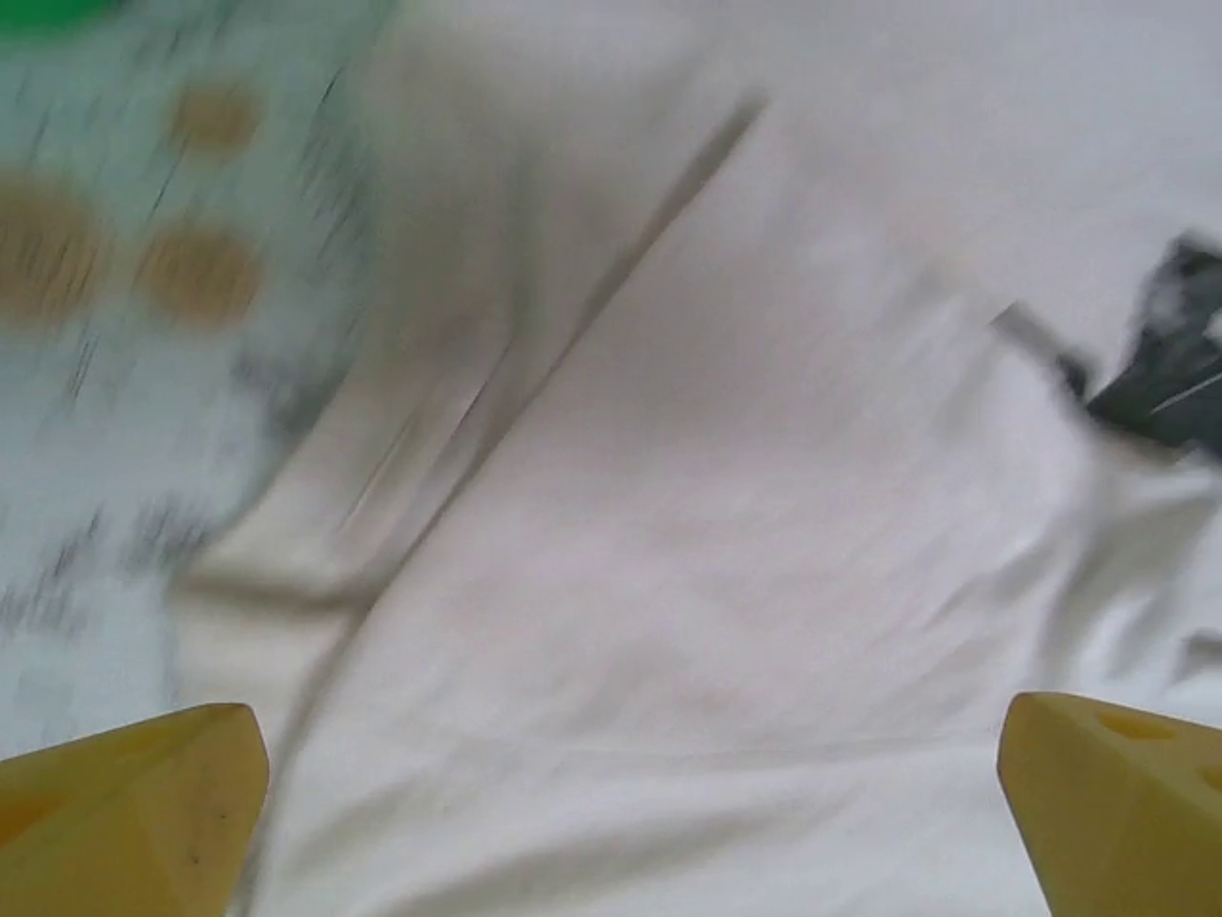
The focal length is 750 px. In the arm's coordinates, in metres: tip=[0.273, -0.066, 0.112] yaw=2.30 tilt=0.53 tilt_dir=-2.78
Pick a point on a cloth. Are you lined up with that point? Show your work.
Cloth: pixel (701, 648)
Spot straight below the gripper: (548, 609)
Offset right in the image ≈ 0.041 m
Offset up in the image ≈ -0.013 m
Image right, in the arm's axes = (cos(yaw), sin(yaw)) = (cos(2.30), sin(2.30)) = (-0.666, 0.746)
Image up, in the arm's axes = (-sin(yaw), cos(yaw)) = (-0.746, -0.666)
Move = offset right · image right + offset up · image up = 0.041 · (-0.666, 0.746) + (-0.013) · (-0.746, -0.666) = (-0.018, 0.039) m
Target = tip + move = (0.273, -0.066) + (-0.018, 0.039) = (0.255, -0.027) m
Distance to move = √((-0.018)² + 0.039²) = 0.043 m
Lined up (within 0.02 m)? 0.043 ≥ 0.02, so no
